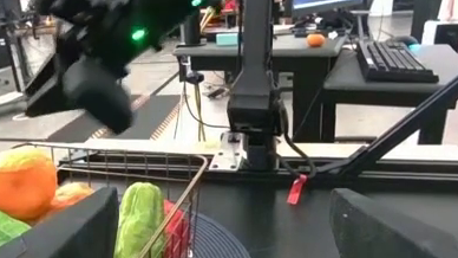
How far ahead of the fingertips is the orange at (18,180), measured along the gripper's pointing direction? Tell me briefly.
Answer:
About 24.7 cm along the axis.
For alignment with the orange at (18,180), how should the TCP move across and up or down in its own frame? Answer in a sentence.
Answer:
Move 18.4 cm to the left and 11.5 cm down.
